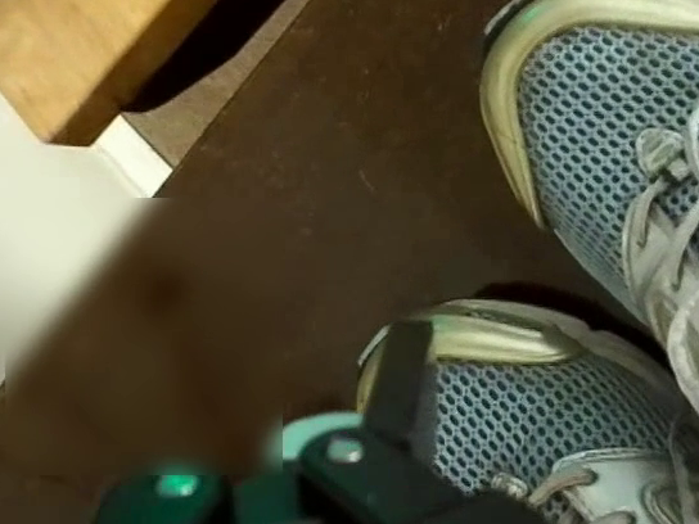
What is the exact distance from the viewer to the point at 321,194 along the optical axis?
1.238ft

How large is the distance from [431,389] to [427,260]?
8.59 inches

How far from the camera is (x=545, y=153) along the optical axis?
0.270 metres

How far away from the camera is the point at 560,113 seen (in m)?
0.265

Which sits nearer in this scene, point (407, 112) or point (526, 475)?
point (526, 475)

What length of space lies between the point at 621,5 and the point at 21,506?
345 millimetres

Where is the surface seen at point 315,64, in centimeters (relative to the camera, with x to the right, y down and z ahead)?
(-1.2, -7.7, 37.4)

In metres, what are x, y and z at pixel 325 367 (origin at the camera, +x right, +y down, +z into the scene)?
(-0.008, 0.042, 0.383)

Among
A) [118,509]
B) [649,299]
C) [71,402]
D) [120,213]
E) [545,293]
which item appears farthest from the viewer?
[120,213]

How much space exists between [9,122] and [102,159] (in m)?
0.124

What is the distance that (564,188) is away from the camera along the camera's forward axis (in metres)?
0.268

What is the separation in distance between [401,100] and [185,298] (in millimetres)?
125

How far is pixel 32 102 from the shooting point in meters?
0.452

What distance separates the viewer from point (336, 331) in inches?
14.95

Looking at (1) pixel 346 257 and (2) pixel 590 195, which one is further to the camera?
(1) pixel 346 257

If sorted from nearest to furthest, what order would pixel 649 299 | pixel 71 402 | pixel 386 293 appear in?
pixel 649 299 < pixel 386 293 < pixel 71 402

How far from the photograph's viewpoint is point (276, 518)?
0.116m

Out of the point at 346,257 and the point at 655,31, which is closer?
the point at 655,31

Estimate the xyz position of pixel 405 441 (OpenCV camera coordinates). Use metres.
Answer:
(0.008, 0.023, 0.125)

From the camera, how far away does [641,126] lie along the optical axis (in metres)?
0.251

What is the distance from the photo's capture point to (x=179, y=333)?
41.2cm

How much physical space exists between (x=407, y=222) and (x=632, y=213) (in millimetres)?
123

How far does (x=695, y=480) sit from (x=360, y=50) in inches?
7.93
